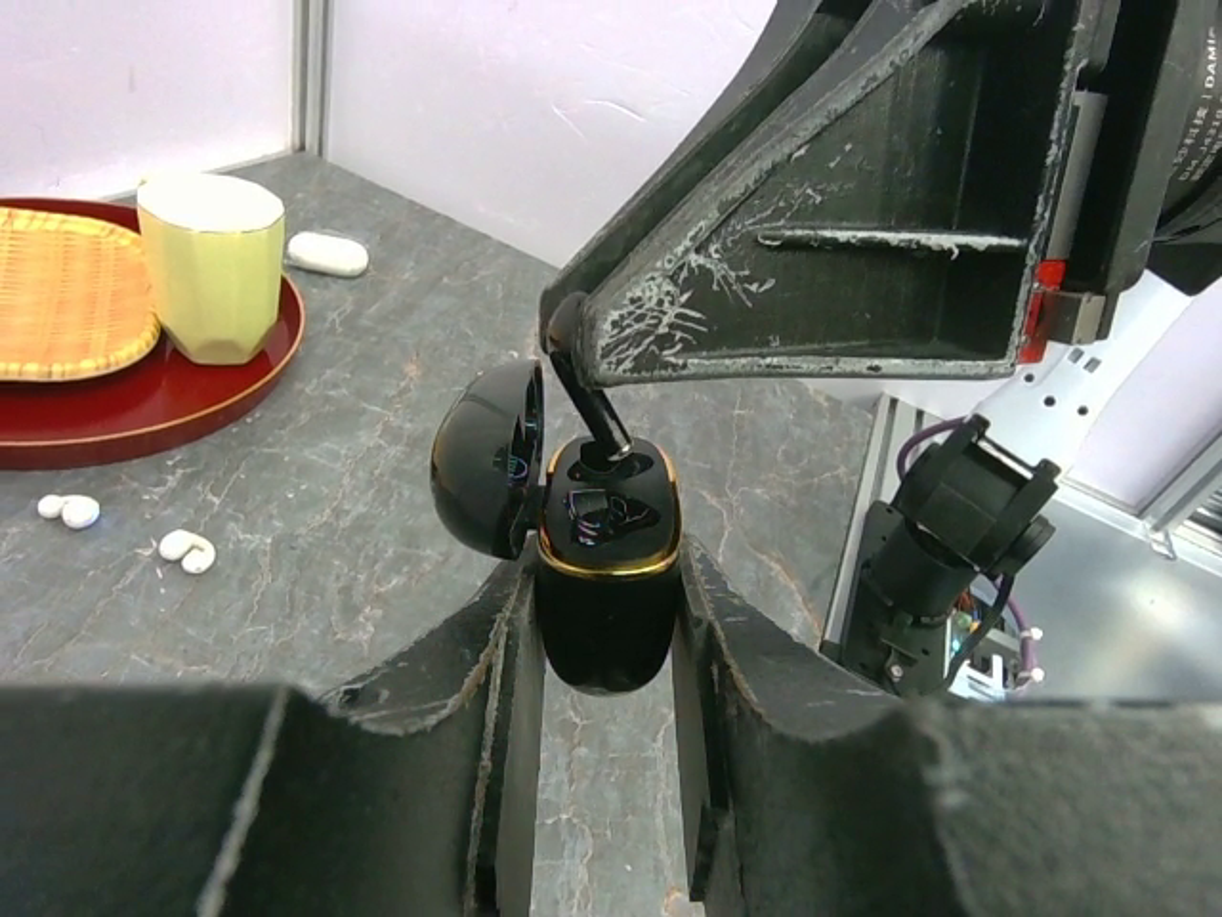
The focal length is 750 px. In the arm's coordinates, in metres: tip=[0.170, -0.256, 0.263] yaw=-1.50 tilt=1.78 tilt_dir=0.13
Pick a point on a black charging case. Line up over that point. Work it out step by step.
Black charging case: at (608, 612)
Where the gripper would land: (613, 555)
Error right in the picture ≈ -0.004 m
Error up in the picture ≈ -0.028 m
Picture right, in the arm's axes = (cos(yaw), sin(yaw)) = (cos(-1.50), sin(-1.50)) = (0.071, -0.997)
Picture up, in the arm's axes = (-sin(yaw), cos(yaw)) = (0.997, 0.071)
Move = error right × picture right + error up × picture up = -0.004 × (0.071, -0.997) + (-0.028) × (0.997, 0.071) = (-0.028, 0.002) m
New position = tip + move = (0.170, -0.256) + (-0.028, 0.002) = (0.142, -0.254) m
Distance to move = √((-0.028)² + 0.002²) = 0.028 m
Lined up to begin with (within 0.02 m)? 0.028 ≥ 0.02, so no
